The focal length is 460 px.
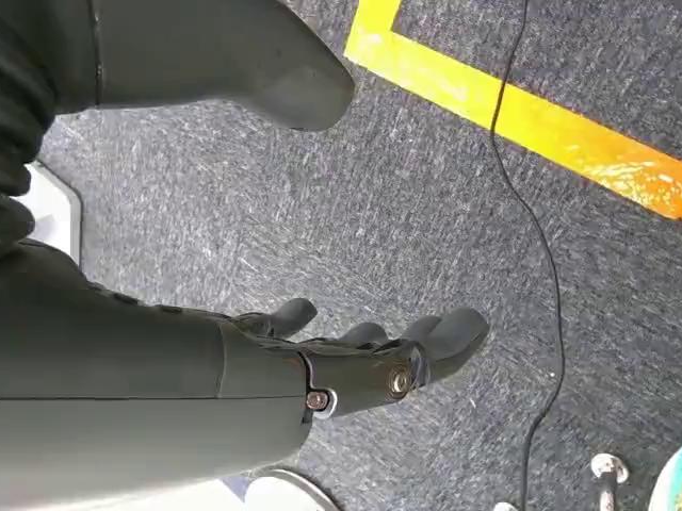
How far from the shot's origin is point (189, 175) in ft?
3.11

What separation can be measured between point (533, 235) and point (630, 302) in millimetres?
152

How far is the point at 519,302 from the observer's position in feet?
2.21

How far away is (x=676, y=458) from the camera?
585 mm

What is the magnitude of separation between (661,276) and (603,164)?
16.1 cm

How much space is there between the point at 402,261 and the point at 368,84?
28.0cm

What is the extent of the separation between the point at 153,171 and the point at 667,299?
95.1cm

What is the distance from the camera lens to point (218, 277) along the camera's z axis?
998mm

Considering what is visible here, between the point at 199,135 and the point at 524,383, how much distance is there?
734mm

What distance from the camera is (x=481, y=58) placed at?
1.947 feet

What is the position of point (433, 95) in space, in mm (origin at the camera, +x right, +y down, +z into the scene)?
(130, -225, 641)

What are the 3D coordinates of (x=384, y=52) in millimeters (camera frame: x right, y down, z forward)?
(62, -290, 657)

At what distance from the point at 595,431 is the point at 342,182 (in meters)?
0.55

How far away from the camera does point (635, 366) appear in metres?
0.61

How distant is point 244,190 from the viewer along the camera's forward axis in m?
0.88

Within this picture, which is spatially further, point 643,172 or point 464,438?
point 464,438

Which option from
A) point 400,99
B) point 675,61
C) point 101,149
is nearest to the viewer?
point 675,61

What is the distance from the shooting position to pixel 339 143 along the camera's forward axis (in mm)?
744

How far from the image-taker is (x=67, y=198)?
1.17 m

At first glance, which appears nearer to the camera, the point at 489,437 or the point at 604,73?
the point at 604,73

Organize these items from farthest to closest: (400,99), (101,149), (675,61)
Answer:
(101,149), (400,99), (675,61)

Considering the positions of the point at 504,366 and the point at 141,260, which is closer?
the point at 504,366

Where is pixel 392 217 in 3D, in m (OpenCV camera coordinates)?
(0.084, -0.061, 0.737)
